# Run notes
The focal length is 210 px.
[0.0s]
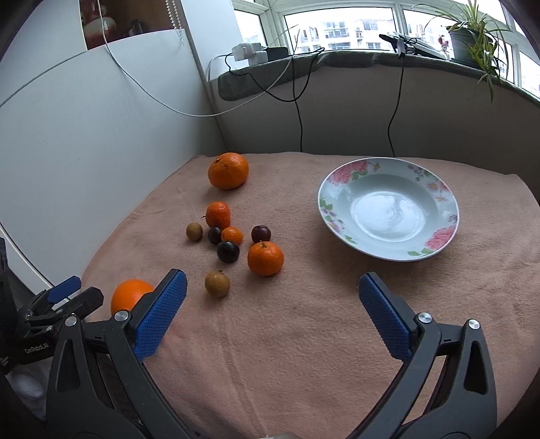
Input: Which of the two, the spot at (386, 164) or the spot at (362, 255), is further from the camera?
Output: The spot at (386, 164)
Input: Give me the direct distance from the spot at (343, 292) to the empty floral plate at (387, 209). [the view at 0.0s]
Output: 12.7 centimetres
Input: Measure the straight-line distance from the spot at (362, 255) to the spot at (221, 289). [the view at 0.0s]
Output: 14.8 centimetres
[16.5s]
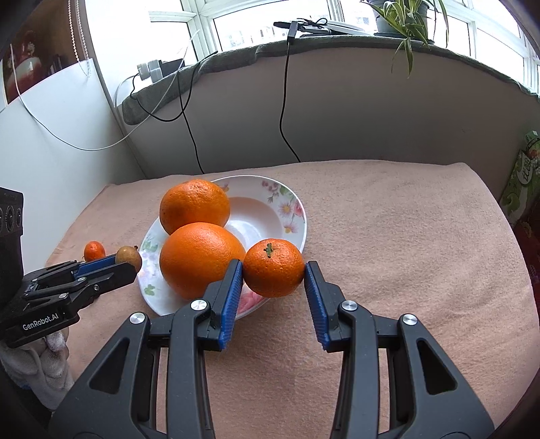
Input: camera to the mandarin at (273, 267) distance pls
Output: 10.8 centimetres
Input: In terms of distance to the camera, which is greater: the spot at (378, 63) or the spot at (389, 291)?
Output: The spot at (378, 63)
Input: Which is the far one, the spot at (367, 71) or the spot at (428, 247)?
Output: The spot at (367, 71)
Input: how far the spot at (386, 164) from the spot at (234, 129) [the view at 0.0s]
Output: 46.4 centimetres
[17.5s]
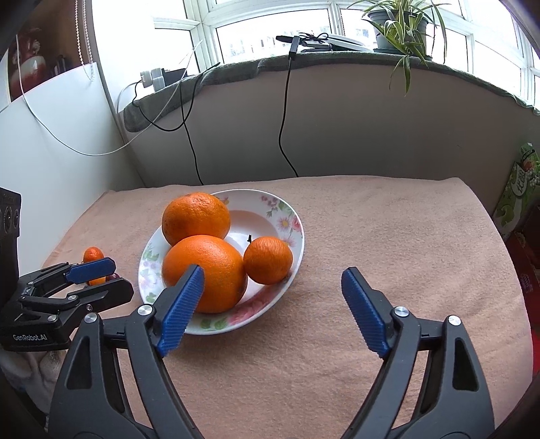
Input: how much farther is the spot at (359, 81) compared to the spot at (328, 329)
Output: 16.3 centimetres
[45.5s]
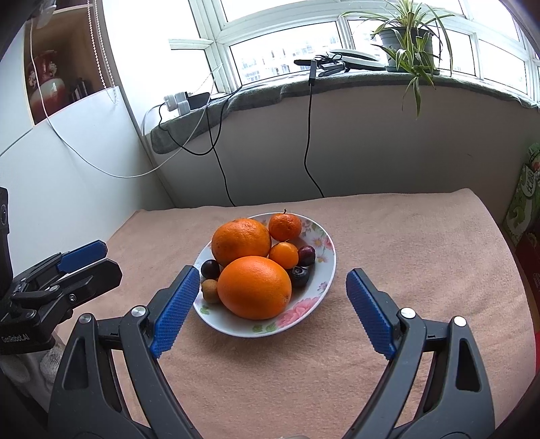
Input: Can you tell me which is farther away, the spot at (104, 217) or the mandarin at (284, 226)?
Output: The spot at (104, 217)
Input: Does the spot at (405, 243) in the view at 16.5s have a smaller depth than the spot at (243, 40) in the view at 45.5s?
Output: Yes
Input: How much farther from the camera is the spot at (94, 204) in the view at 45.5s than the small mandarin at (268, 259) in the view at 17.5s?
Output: 25.0 centimetres
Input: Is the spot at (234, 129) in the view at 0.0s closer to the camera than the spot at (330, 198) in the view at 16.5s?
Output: No
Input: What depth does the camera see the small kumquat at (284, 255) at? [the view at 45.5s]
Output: 21.0 centimetres
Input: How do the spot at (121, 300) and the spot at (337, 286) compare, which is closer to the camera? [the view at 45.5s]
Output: The spot at (337, 286)
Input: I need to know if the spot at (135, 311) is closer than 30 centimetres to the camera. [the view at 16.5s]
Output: Yes
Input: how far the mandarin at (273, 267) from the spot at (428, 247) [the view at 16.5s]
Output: 15.6 centimetres
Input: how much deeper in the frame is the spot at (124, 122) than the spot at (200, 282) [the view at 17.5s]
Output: 33.4 centimetres
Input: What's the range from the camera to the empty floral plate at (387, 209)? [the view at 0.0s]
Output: 23.3 centimetres
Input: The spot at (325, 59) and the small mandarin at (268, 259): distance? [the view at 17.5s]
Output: 36.0 centimetres
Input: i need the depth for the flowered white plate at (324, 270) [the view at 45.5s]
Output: 20.7 centimetres
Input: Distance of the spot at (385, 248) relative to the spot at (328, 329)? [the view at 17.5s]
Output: 10.3 centimetres
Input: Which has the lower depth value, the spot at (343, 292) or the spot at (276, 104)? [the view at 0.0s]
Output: The spot at (343, 292)
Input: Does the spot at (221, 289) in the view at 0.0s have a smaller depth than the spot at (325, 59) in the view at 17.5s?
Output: Yes
